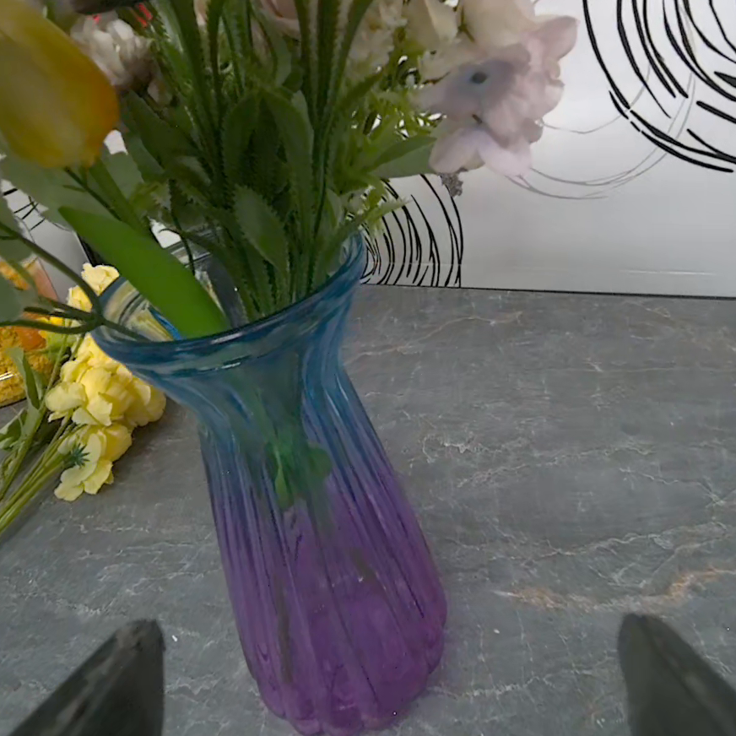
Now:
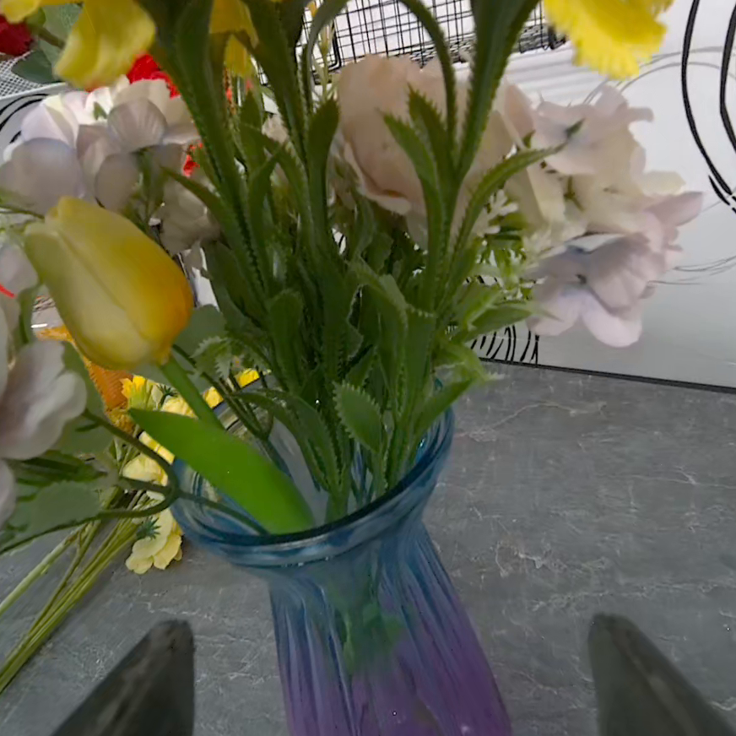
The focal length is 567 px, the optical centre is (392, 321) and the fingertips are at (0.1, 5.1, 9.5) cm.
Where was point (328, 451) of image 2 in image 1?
[242, 272]
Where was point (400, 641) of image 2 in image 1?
[329, 477]
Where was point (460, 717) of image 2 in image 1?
[392, 566]
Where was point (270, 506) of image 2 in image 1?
[186, 308]
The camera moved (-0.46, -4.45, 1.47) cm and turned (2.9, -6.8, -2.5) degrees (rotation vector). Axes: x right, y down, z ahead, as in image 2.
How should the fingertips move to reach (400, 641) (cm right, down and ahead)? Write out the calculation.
In image 1: (329, 477)
Lens distortion: small
Corrected for the turn = (329, 477) rotated by (-2.9, 6.8, 2.5) degrees = (389, 506)
Shift in y = 506 - 641 = -135 px
Pixels from centre = 506 - 321 = 185 px
Depth = (focal length · move down - pixels from centre · move ahead) / shift = (567 · (-4.45) - 185 · 1.47) / (-135) = (-2523.15 - 271.95) / (-135) = -2795.1 / (-135) = 20.7 cm
Right of the camera ≈ 0.3 cm
Down from the camera ≈ 10.9 cm
From the fingertips = (right, down, depth) - fingertips = (0.3, 10.9, 20.7) - (0.1, 5.1, 9.5) = (0.2, 5.8, 11.2) cm
Would the fingertips close on that exact spot? no
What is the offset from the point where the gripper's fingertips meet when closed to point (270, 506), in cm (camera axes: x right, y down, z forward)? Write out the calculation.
In image 1: (186, 308)
Lens distortion: small, but non-square pixels can throw off triangulation
Estimated depth ≈ 17.0 cm
Right of the camera ≈ -3.7 cm
Down from the camera ≈ 5.2 cm
From the fingertips = (right, down, depth) - fingertips = (-3.7, 5.2, 17.0) - (0.1, 5.1, 9.5) = (-3.8, 0.1, 7.5) cm
Would the fingertips close on that exact spot? no
